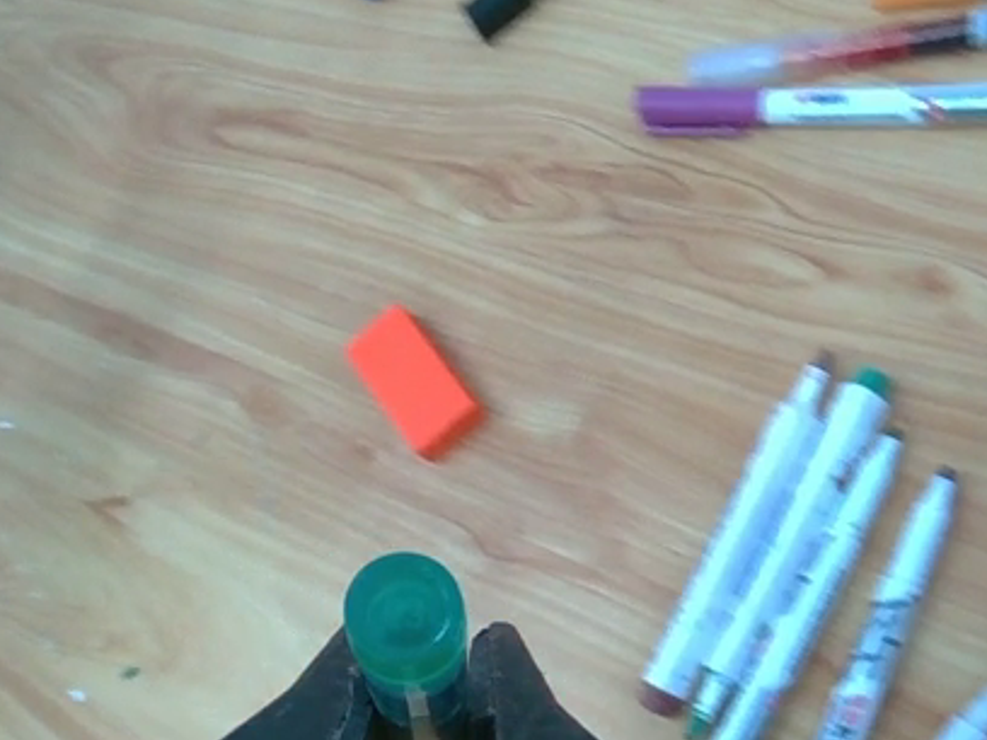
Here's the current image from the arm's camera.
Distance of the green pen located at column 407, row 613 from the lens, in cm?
10.0
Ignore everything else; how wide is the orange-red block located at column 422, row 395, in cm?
2.5
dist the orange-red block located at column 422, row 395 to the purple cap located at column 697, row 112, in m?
0.123
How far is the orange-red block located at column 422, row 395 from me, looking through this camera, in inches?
13.1
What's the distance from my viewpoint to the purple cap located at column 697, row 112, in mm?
323
